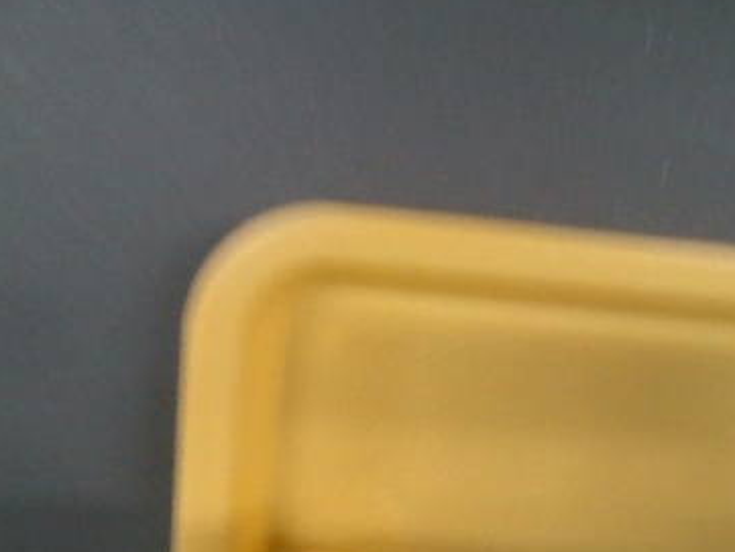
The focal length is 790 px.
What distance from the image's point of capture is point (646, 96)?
23.6cm

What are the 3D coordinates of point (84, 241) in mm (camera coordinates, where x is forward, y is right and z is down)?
(236, -83, -10)

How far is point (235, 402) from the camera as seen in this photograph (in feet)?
0.697

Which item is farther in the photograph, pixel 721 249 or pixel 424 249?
pixel 721 249

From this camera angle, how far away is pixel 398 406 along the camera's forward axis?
0.789 ft

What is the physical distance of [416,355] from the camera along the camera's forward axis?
0.786 ft

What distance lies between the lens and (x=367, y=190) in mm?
237

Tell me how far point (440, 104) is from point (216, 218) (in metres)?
0.073

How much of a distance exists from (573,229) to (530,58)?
0.168 ft

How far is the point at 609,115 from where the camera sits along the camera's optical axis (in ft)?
0.777

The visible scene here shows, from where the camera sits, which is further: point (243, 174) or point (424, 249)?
point (243, 174)

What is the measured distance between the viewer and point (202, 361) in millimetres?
210

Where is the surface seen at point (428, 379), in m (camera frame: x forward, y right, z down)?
(0.240, 0.019, 0.032)

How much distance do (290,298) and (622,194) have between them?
0.104m

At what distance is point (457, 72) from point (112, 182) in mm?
105

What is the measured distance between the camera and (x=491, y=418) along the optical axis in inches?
9.55

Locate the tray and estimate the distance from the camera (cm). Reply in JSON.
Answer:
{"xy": [648, 473], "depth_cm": 24.6}
